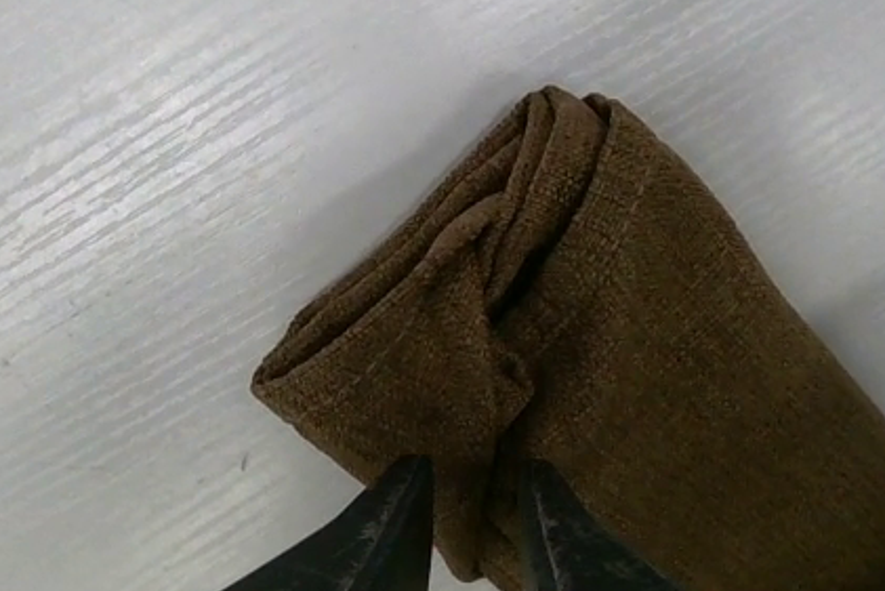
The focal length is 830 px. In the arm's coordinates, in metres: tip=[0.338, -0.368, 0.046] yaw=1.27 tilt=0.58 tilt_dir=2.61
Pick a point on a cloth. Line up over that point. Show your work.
Cloth: at (572, 312)
Where the gripper would land: (468, 450)
Offset right in the image ≈ 0.021 m
Offset up in the image ≈ 0.025 m
Image right, in the arm's axes = (cos(yaw), sin(yaw)) = (cos(1.27), sin(1.27)) = (0.296, 0.955)
Image up, in the arm's axes = (-sin(yaw), cos(yaw)) = (-0.955, 0.296)
Move = offset right × image right + offset up × image up = 0.021 × (0.296, 0.955) + 0.025 × (-0.955, 0.296) = (-0.018, 0.027) m
Goal = tip + move = (0.338, -0.368) + (-0.018, 0.027) = (0.320, -0.341) m
Length of the move = √((-0.018)² + 0.027²) = 0.032 m
Already lined up (within 0.02 m)? 0.032 ≥ 0.02, so no
